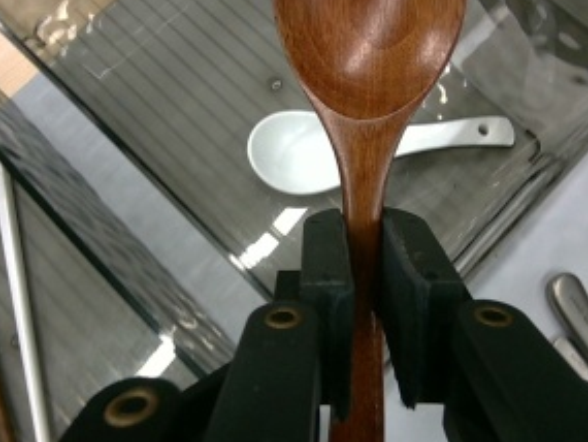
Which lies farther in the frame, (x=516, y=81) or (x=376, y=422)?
(x=516, y=81)

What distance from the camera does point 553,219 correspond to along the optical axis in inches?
8.68

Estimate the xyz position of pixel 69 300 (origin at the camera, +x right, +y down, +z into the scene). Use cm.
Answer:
(-11.2, 4.0, 23.1)

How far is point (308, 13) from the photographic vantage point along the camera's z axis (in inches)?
3.18

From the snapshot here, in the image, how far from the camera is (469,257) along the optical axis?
21.9 centimetres

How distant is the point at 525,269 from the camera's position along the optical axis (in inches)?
8.55

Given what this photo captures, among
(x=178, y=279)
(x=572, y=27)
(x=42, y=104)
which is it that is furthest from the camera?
(x=42, y=104)

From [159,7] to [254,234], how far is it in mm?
144

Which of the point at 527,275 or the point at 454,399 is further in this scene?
the point at 527,275

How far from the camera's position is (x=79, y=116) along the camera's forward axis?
24.9 cm

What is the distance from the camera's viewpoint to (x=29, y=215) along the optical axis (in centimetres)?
24.1

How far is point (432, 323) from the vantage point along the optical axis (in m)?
0.071

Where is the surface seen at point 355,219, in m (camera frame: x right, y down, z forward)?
(0.013, 0.000, 0.093)

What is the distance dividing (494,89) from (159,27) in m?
0.189

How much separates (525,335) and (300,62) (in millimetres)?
60

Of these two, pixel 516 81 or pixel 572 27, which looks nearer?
pixel 572 27

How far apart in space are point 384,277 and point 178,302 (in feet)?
0.451

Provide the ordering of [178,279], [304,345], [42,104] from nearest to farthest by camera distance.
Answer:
[304,345], [178,279], [42,104]

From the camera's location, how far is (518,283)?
0.216 metres

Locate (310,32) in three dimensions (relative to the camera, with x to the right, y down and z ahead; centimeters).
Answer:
(0.3, -3.5, 8.1)

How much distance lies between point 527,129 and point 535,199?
0.038m

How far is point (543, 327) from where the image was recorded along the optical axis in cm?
21.1
